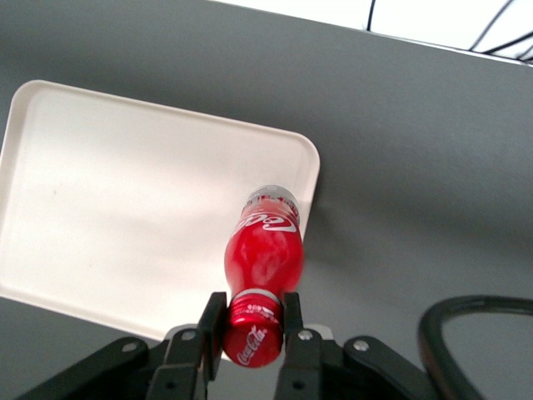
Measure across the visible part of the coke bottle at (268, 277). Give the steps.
Physical size: about 4.4 cm
Endpoints: (225, 277), (300, 277)
Size in the image = 300 - 225 = 75 px
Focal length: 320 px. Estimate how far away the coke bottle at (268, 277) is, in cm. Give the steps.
Depth = focal length * physical size / size in the image = 320 * 4.4 / 75 = 18.8 cm
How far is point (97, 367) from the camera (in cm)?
9.5
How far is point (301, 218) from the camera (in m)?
0.374
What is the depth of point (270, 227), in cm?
19.8
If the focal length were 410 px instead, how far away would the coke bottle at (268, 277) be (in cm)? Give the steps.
Depth = focal length * physical size / size in the image = 410 * 4.4 / 75 = 24.1 cm
